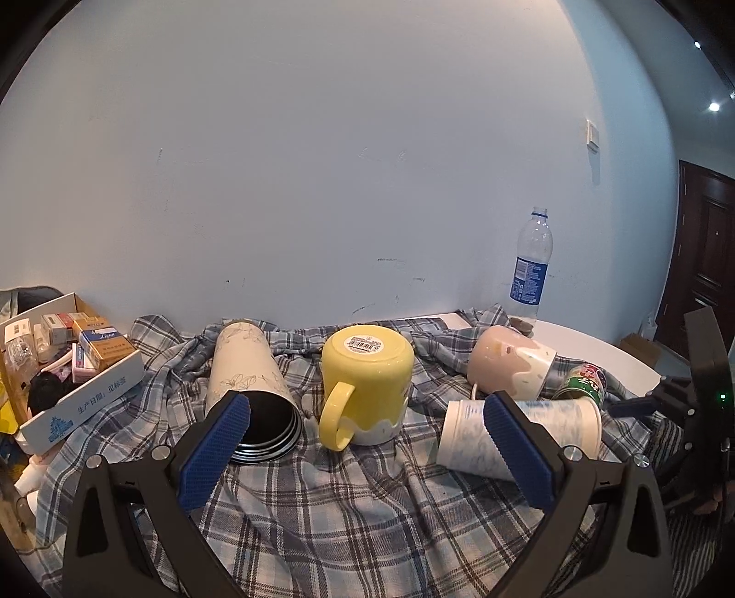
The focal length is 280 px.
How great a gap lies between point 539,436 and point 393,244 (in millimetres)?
415

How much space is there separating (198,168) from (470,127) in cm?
46.1

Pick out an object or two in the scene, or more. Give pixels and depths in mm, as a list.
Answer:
- glossy yellow mug [365, 381]: 218 mm

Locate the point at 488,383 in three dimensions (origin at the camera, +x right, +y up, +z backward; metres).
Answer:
(0.135, -0.081, -0.288)

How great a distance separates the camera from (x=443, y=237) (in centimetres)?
49.0

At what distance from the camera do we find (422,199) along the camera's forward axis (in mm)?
446

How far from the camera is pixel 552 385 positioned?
0.31 m

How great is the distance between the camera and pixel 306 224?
15.54 inches

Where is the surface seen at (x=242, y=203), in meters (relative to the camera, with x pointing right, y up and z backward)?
(-0.173, 0.150, -0.347)

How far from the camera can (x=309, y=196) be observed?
0.38 metres

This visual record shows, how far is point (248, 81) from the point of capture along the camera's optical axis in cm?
27.2

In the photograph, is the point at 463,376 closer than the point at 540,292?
Yes

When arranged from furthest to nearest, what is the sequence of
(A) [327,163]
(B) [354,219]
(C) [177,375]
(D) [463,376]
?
(B) [354,219], (A) [327,163], (D) [463,376], (C) [177,375]

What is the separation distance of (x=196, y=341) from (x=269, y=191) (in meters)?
0.23

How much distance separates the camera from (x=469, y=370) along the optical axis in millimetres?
306

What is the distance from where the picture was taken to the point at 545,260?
420mm

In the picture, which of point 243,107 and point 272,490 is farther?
point 243,107

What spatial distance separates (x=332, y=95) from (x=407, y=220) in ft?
0.79
